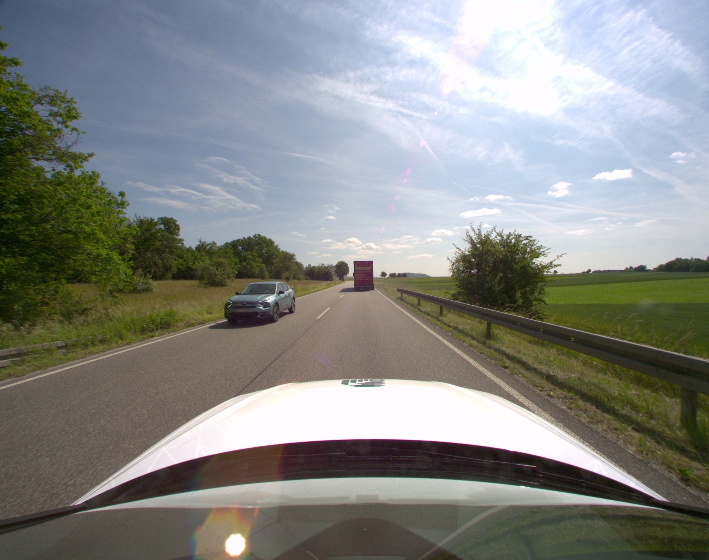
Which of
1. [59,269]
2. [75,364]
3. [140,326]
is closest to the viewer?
[75,364]

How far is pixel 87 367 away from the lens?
499 centimetres

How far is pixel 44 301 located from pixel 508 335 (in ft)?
55.3

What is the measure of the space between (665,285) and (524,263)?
7200cm

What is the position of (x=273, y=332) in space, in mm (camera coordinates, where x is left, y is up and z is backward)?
(2592, -1607, -8040)

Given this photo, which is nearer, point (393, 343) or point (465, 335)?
point (393, 343)

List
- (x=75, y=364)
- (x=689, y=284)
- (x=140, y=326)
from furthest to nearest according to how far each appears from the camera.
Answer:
1. (x=689, y=284)
2. (x=140, y=326)
3. (x=75, y=364)

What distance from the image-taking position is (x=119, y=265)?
440 inches

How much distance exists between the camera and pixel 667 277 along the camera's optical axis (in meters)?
74.0

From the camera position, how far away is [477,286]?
14347mm

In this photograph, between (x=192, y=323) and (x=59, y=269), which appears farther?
(x=59, y=269)

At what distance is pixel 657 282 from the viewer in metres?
65.9

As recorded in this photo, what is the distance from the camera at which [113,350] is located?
6312 millimetres

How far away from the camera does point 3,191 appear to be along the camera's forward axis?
848cm

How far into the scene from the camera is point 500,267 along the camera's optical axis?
50.2 ft

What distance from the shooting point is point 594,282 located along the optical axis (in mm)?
73094

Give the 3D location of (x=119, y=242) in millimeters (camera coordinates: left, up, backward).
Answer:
(9483, 1406, -10482)

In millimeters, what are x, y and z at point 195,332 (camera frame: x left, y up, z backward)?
(5180, -1694, -8393)

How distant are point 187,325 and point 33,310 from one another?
480 centimetres

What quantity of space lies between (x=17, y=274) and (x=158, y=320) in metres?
5.18

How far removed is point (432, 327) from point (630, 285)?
80598 millimetres

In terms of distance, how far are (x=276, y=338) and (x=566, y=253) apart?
50.2 ft

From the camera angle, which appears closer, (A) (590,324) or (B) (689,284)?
(A) (590,324)
